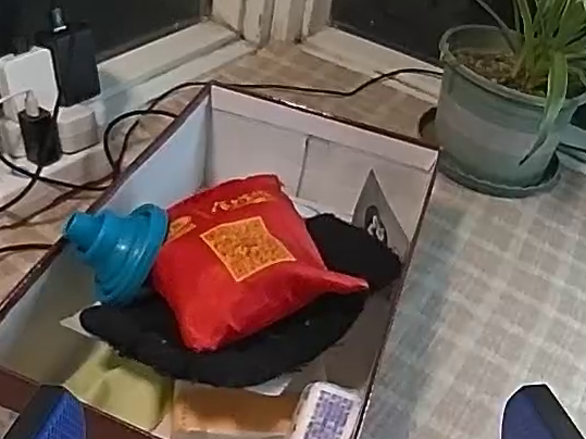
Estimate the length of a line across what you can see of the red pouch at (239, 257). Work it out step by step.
Actual span ≈ 8.7 cm
Opposite edges: (157, 291), (307, 230)
Span in pixels = √((307 - 157)² + (291 - 230)²) = 162 px
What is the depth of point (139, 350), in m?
0.295
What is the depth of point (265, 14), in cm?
79.9
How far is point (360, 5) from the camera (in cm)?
81.1
